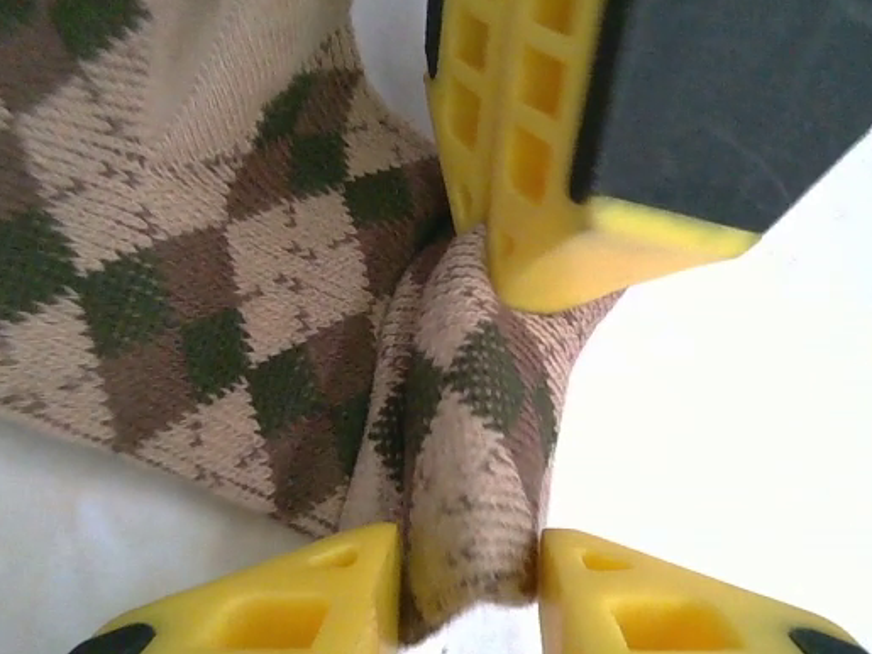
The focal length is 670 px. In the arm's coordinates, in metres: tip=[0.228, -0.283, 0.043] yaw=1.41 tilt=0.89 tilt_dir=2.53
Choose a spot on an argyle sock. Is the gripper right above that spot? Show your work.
Argyle sock: pixel (192, 260)
Going straight down, the gripper lands at: (472, 560)
Error right in the image ≈ -0.040 m
Error up in the image ≈ 0.045 m
Image right, in the arm's axes = (cos(yaw), sin(yaw)) = (cos(1.41), sin(1.41)) = (0.160, 0.987)
Image up, in the arm's axes = (-sin(yaw), cos(yaw)) = (-0.987, 0.160)
Move = error right · image right + error up · image up = -0.040 · (0.160, 0.987) + 0.045 · (-0.987, 0.160) = (-0.051, -0.032) m
New position = tip + move = (0.228, -0.283) + (-0.051, -0.032) = (0.177, -0.315) m
Distance to move = √((-0.051)² + (-0.032)²) = 0.060 m
Lined up (within 0.02 m)? 0.060 ≥ 0.02, so no
